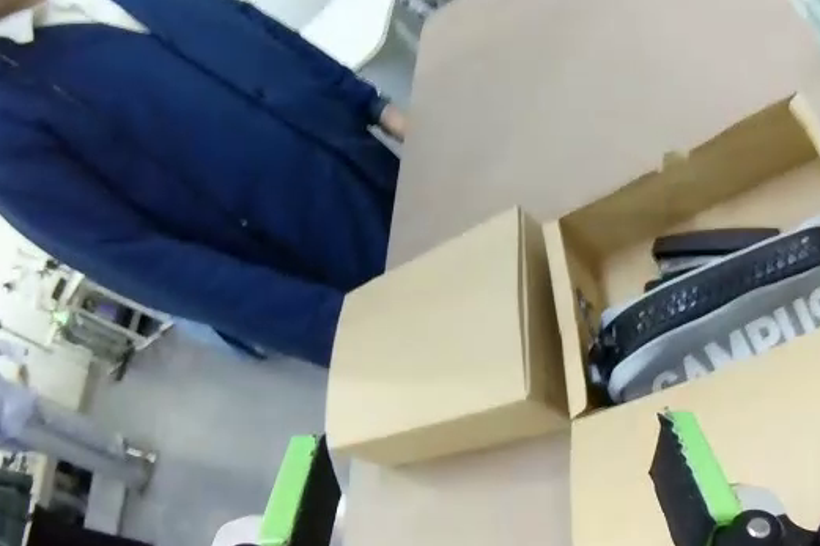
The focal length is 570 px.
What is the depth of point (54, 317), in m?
3.016
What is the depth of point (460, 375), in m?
0.459
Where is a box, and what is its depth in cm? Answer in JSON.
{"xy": [447, 348], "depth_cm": 48.0}
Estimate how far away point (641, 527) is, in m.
0.300
